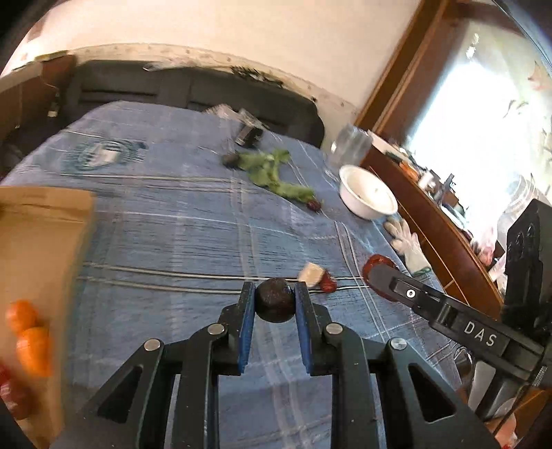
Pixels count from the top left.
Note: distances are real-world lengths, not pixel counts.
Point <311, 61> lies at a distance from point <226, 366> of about 1.66 m.
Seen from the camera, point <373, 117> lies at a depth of 1.15 m.
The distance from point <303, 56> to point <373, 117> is 0.65 m.
